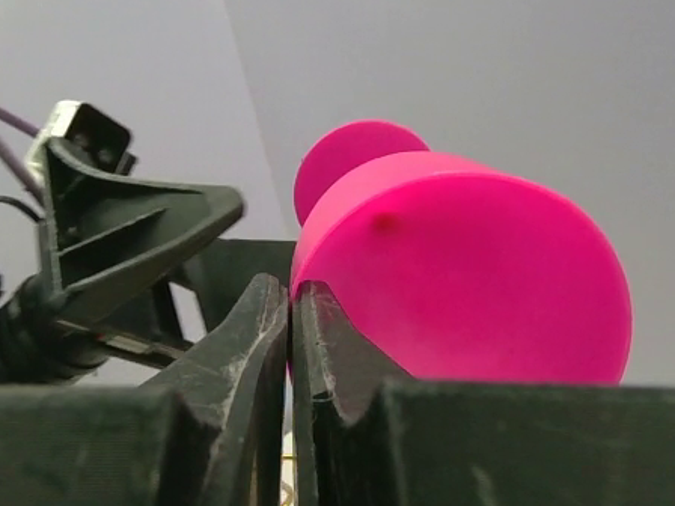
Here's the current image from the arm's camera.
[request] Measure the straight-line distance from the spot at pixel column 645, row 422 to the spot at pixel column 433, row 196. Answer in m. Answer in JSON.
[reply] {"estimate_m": 0.123}
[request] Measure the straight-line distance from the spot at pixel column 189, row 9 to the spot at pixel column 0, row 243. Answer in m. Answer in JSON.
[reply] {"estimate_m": 0.426}
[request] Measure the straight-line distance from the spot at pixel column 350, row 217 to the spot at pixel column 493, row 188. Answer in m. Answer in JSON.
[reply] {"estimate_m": 0.036}
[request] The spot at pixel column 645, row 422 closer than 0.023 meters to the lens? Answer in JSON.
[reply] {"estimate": false}
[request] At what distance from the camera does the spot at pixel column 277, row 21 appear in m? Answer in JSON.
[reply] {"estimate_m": 0.835}
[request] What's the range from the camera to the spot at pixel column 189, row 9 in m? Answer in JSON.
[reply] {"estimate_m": 0.846}
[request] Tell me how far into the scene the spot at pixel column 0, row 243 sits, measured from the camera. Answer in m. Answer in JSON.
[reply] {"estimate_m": 0.699}
